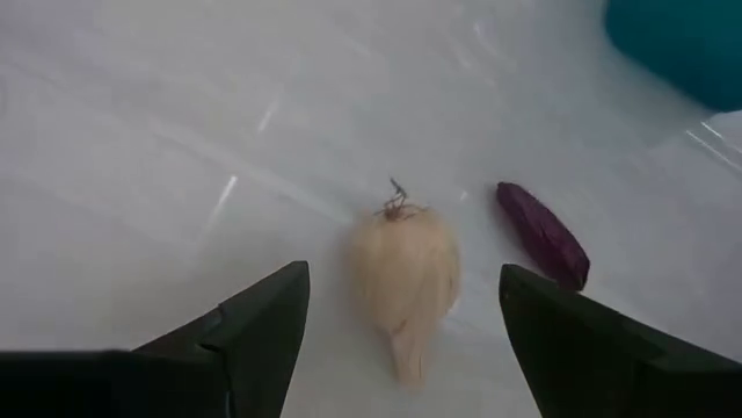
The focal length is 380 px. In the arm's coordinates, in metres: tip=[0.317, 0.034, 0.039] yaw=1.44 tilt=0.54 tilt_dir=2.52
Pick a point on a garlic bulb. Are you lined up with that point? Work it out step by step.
Garlic bulb: at (405, 279)
Going straight down, the gripper lands at: (394, 272)
Offset right in the picture: about 0.003 m
Offset up in the picture: about -0.003 m
Picture right, in the arm's axes = (cos(yaw), sin(yaw)) = (cos(1.44), sin(1.44)) = (0.130, 0.991)
Picture up, in the arm's axes = (-sin(yaw), cos(yaw)) = (-0.991, 0.130)
Move = offset right * picture right + offset up * picture up = 0.003 * (0.130, 0.991) + (-0.003) * (-0.991, 0.130) = (0.003, 0.003) m
Goal = tip + move = (0.317, 0.034) + (0.003, 0.003) = (0.320, 0.037) m
Distance to move = sqrt(0.003^2 + 0.003^2) = 0.004 m
Lined up (within 0.02 m)? 0.004 < 0.02, so yes
